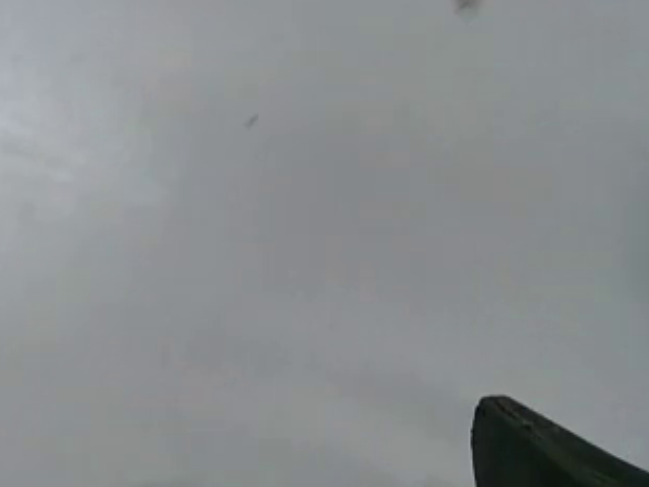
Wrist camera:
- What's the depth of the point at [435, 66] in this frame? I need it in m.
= 0.368
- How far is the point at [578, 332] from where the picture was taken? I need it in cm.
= 37.2
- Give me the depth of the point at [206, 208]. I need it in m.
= 0.323
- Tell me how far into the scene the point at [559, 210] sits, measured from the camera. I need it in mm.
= 378
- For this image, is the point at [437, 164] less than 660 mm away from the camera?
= yes
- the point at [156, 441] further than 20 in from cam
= no
